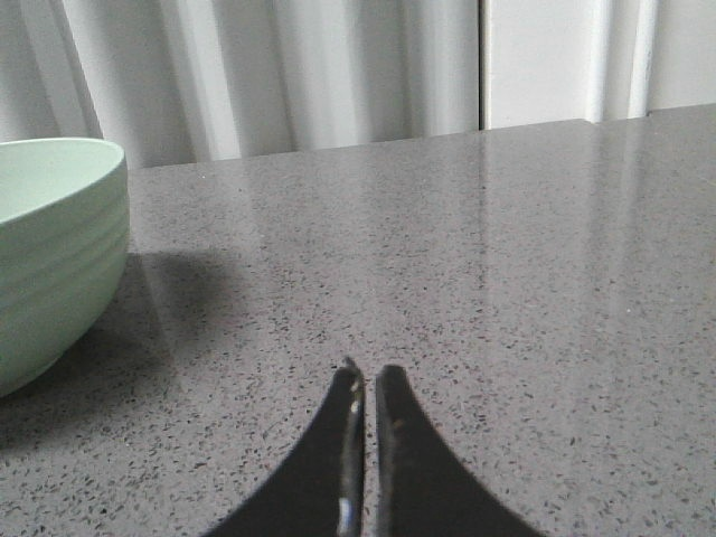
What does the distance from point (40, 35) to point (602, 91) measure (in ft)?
2.054

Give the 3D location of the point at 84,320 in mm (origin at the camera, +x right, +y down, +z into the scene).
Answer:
(-132, 30, 262)

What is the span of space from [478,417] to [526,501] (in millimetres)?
42

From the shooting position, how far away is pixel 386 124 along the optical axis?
2.161 feet

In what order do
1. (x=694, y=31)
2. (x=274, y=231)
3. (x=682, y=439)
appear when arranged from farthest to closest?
(x=694, y=31), (x=274, y=231), (x=682, y=439)

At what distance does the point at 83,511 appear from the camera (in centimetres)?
20.0

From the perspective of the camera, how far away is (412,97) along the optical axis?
657 mm

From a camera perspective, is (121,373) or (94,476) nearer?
(94,476)

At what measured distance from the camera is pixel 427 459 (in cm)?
7.8

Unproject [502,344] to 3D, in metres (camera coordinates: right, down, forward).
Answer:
(0.068, 0.042, 0.267)

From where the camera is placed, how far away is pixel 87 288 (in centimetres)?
25.1

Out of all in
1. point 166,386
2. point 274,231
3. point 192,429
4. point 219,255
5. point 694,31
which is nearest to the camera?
point 192,429

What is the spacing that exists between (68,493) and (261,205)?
1.026 feet

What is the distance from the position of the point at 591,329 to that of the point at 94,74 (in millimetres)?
583

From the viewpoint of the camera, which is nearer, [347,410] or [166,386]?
[347,410]

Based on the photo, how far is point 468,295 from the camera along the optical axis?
311 mm

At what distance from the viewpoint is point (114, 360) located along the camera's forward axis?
0.939 ft

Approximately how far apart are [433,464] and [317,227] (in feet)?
1.170

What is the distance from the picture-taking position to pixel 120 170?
0.871 ft

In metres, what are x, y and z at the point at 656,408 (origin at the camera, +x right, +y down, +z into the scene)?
(0.116, 0.060, 0.218)

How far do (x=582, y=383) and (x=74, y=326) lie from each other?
229 mm

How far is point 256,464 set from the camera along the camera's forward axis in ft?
0.696

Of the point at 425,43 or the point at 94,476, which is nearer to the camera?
the point at 94,476
